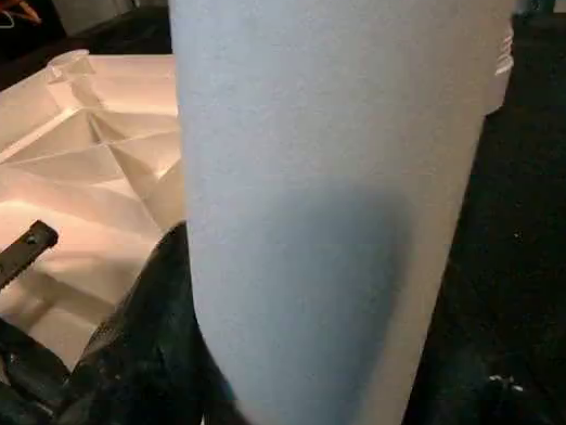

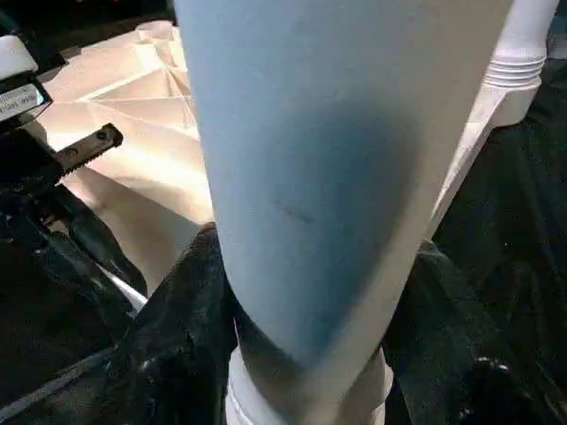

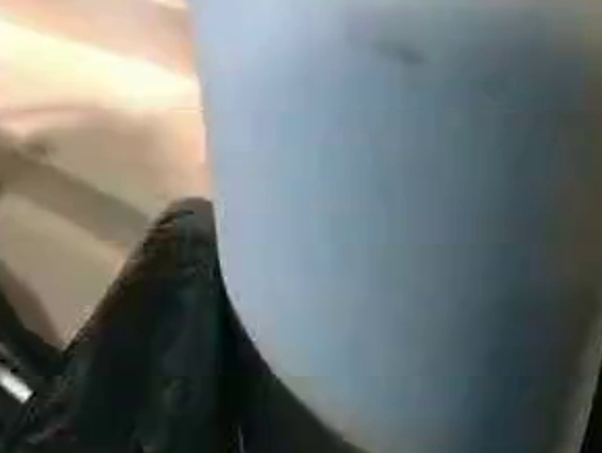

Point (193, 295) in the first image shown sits 7.0 cm from the camera.
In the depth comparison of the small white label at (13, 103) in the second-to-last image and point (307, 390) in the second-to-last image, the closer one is point (307, 390) in the second-to-last image.
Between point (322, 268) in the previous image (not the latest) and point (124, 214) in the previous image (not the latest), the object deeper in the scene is point (124, 214) in the previous image (not the latest).
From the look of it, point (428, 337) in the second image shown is 7.0 cm from the camera.
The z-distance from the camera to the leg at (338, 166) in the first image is 4.9 cm.
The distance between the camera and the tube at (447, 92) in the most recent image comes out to 5.6 cm.
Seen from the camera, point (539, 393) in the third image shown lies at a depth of 7.5 cm.
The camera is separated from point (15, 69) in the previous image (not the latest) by 14.6 cm.
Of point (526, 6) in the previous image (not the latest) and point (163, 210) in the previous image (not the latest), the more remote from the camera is point (526, 6) in the previous image (not the latest).
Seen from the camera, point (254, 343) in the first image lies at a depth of 6.2 cm.
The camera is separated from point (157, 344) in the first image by 6.1 cm.
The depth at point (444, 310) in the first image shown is 7.1 cm.
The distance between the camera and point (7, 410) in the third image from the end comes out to 17.8 cm.
